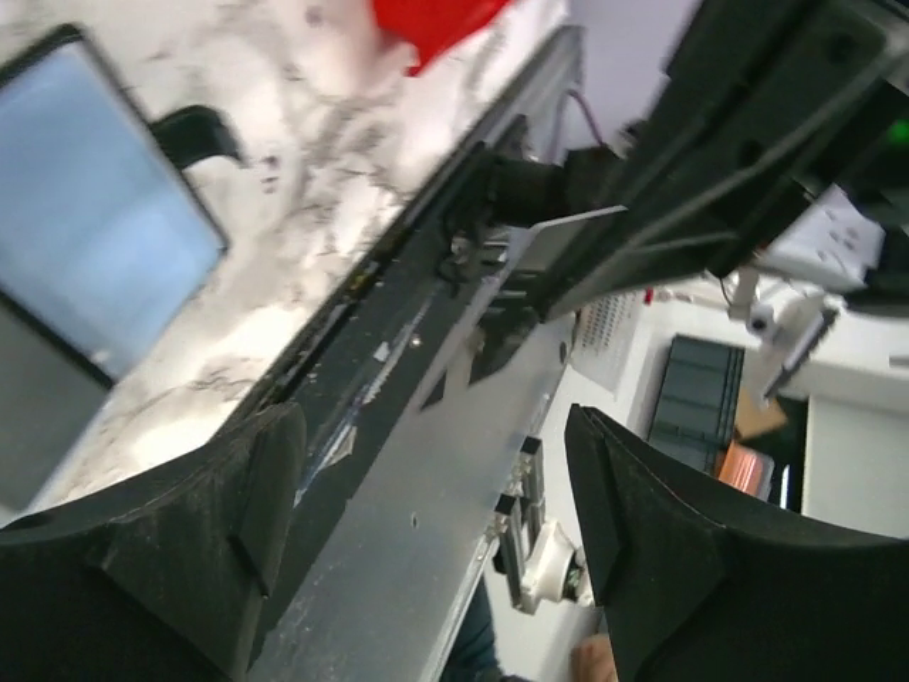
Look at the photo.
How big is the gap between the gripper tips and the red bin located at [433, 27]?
29.1 centimeters.
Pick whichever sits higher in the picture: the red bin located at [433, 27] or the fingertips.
The red bin located at [433, 27].
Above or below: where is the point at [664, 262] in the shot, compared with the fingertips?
Above.
